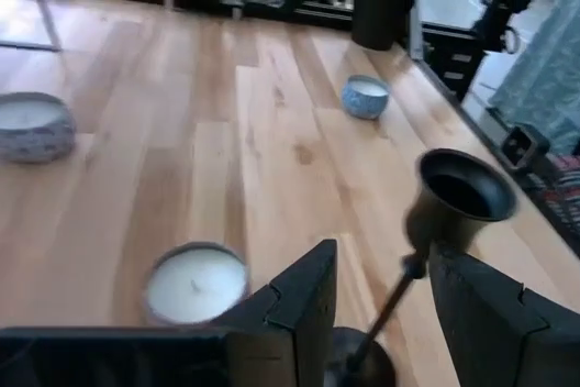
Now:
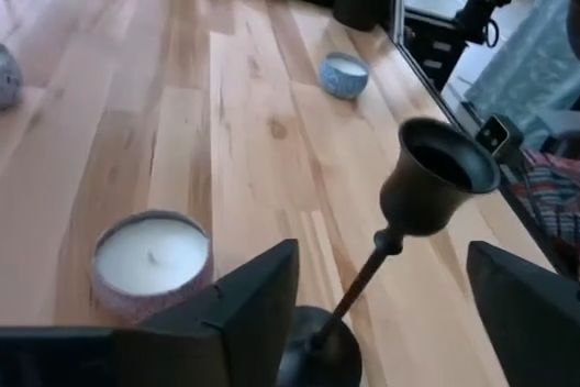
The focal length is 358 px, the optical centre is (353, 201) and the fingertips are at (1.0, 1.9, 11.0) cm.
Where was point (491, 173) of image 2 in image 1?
[510, 198]
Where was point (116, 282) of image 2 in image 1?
[165, 311]
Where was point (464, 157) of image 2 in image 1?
[481, 185]
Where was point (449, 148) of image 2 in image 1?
[467, 177]
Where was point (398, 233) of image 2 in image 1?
[422, 259]
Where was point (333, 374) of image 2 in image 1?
out of view
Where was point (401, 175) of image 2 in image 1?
[421, 206]
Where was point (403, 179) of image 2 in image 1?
[423, 209]
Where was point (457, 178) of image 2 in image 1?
[475, 207]
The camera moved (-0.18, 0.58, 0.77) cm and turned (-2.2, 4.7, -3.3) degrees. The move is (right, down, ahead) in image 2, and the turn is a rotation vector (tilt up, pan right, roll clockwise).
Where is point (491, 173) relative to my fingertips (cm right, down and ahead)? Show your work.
Same point in image 1: (510, 198)
Lens distortion: small
Corrected for the turn = (510, 198) rotated by (2.2, -4.7, 3.3) degrees = (477, 192)
Disparity in y = 192 - 173 = 19 px
Pixels from centre = 192 - 201 = -9 px
Depth = (focal length * move down - pixels from centre * move ahead) / disparity = (358 * 0.58 - (-9) * 0.77) / 19 = (207.64 - (-6.93)) / 19 = 214.57 / 19 = 11.3 cm
Right of the camera = (x - centre x) * depth / focal length = (491 - 353) * 11.3 / 358 = 4.4 cm
Down from the camera = (y - centre y) * depth / focal length = (173 - 201) * 11.3 / 358 = -0.9 cm
From the fingertips = (right, down, depth) - fingertips = (4.4, -0.9, 11.3) - (1.0, 1.9, 11.0) = (3.4, -2.8, 0.3) cm
Would the fingertips close on that exact spot? no
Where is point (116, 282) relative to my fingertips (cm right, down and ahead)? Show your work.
Same point in image 1: (165, 311)
Lens distortion: small
Corrected for the turn = (165, 311) rotated by (2.2, -4.7, 3.3) degrees = (122, 289)
Disparity in y = 289 - 282 = 7 px, too small to triangulate
Depth by eye: about 18.5 cm
Right of the camera: about -12.4 cm
Down from the camera: about 4.2 cm
From the fingertips = (right, down, depth) - fingertips = (-12.4, 4.2, 18.5) - (1.0, 1.9, 11.0) = (-13.4, 2.3, 7.5) cm
Would the fingertips close on that exact spot? no
